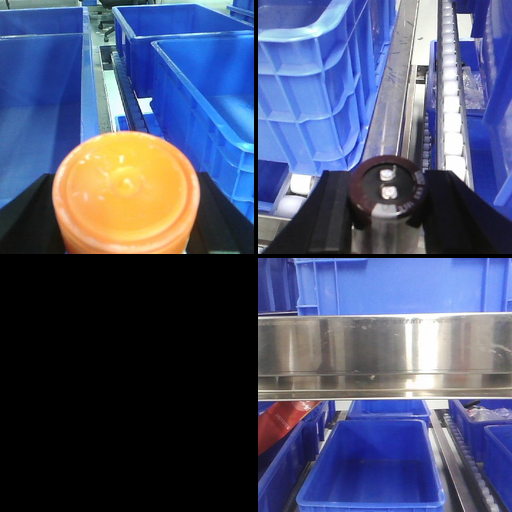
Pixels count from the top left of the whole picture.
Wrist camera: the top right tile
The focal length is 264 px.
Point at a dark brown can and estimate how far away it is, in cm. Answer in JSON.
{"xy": [388, 190], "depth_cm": 9.4}
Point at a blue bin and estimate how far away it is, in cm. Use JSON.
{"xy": [297, 79], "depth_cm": 19.1}
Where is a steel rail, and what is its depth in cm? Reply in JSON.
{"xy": [390, 100], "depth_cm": 33.9}
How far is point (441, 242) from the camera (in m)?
0.07
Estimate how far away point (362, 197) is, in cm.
9.1
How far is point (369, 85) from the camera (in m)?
0.33
